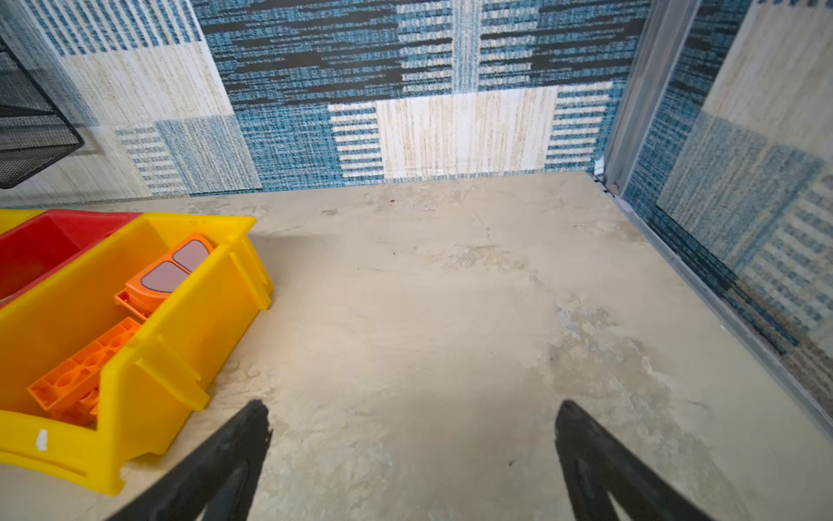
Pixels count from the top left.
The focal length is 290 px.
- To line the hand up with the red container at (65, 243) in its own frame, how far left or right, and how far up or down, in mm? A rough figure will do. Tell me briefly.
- Go 360 millimetres to the left and 39 millimetres down.
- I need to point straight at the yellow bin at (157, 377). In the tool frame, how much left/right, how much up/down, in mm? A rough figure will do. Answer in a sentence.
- The gripper should go 152 millimetres to the left and 53 millimetres down.
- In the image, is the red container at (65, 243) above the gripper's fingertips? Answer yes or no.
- Yes.
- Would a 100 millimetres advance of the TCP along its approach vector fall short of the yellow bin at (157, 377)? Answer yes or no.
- no
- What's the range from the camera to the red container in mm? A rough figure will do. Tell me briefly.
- The depth of the red container is 307 millimetres.
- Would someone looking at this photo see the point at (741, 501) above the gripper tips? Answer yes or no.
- No.
